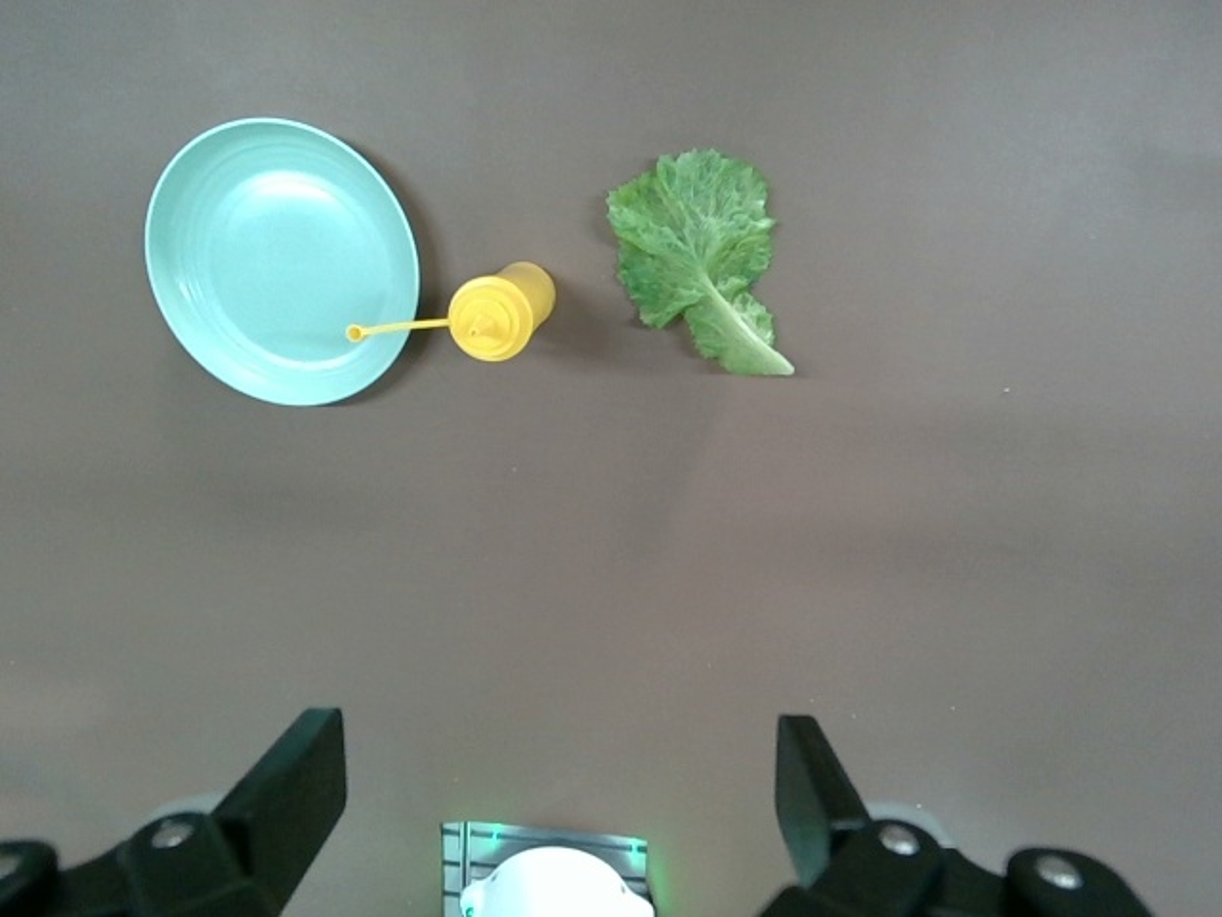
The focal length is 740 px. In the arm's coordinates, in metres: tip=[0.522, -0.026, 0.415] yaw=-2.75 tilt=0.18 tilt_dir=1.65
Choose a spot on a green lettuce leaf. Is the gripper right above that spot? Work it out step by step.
Green lettuce leaf: pixel (694, 224)
Going straight down, the gripper lands at: (624, 386)
Error right in the image ≈ 0.049 m
Error up in the image ≈ 0.117 m
Image right, in the arm's axes = (cos(yaw), sin(yaw)) = (cos(-2.75), sin(-2.75)) = (-0.924, -0.382)
Image up, in the arm's axes = (-sin(yaw), cos(yaw)) = (0.382, -0.924)
Move = error right × image right + error up × image up = 0.049 × (-0.924, -0.382) + 0.117 × (0.382, -0.924) = (-0.001, -0.127) m
Goal = tip + move = (0.522, -0.026) + (-0.001, -0.127) = (0.521, -0.153) m
Length of the move = √((-0.001)² + (-0.127)²) = 0.127 m
Lined up (within 0.02 m)? 0.127 ≥ 0.02, so no
